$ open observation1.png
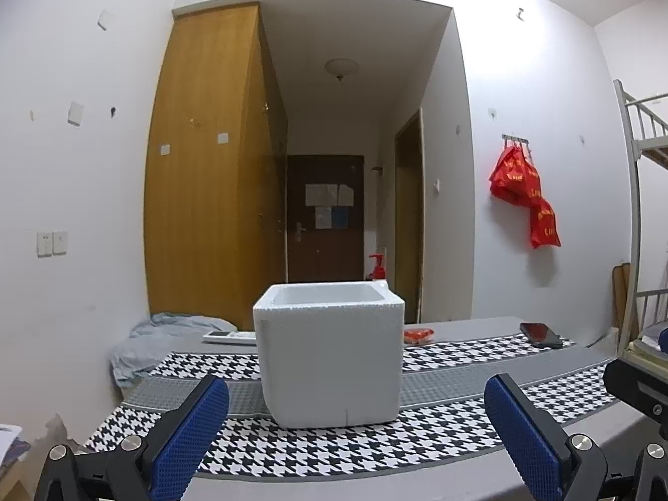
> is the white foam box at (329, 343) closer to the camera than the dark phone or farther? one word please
closer
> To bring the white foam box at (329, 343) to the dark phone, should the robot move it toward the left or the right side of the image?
right
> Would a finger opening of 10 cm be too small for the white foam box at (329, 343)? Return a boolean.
true
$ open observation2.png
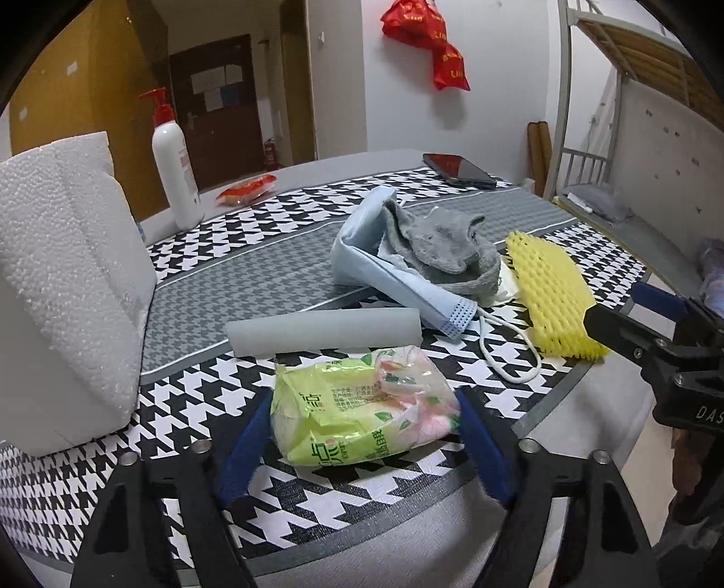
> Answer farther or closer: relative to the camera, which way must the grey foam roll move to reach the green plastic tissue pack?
closer
